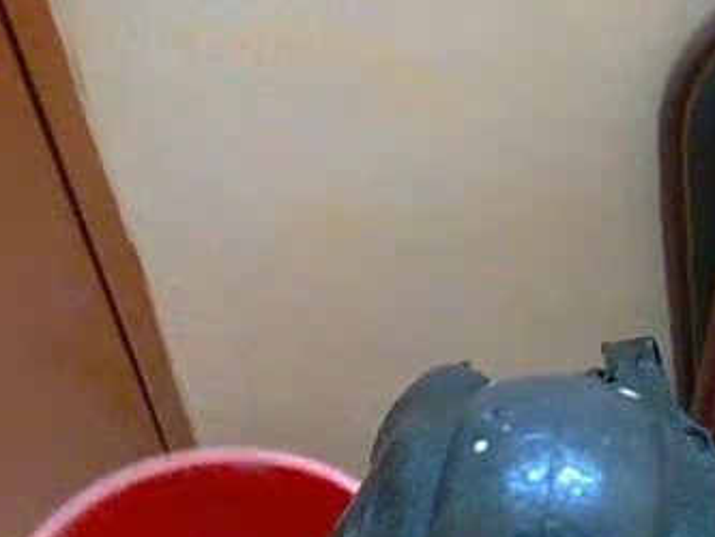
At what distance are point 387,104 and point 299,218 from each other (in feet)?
0.399

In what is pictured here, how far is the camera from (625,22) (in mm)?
589

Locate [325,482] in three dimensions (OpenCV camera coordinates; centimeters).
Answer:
(-2.7, 18.3, 74.9)

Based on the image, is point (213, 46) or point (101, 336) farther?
point (101, 336)

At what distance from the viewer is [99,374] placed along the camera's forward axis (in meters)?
0.820

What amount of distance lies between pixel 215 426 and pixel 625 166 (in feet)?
1.476

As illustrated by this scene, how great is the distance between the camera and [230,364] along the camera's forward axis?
801 millimetres

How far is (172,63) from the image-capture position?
646 millimetres

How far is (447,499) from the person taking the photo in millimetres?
62

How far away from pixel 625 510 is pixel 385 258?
0.664 m

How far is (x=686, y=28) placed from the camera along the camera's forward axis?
586 millimetres

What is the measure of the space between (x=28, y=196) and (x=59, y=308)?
10.7 cm

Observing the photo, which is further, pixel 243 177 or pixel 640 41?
pixel 243 177

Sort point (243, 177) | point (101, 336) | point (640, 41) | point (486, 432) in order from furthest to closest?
point (101, 336) > point (243, 177) > point (640, 41) > point (486, 432)

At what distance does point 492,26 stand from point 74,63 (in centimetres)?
29.4

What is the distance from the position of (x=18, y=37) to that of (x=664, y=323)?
53.9 centimetres

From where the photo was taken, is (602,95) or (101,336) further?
(101,336)

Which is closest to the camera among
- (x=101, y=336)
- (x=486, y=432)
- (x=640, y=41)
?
(x=486, y=432)

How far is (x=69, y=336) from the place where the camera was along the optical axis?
2.618 feet

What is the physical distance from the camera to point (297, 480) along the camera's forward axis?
758 mm

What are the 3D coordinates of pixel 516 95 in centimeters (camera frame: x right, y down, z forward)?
(11.5, -12.3, 62.9)

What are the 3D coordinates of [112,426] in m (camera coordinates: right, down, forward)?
(-0.229, 0.150, 0.853)

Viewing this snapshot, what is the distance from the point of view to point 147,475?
763 mm
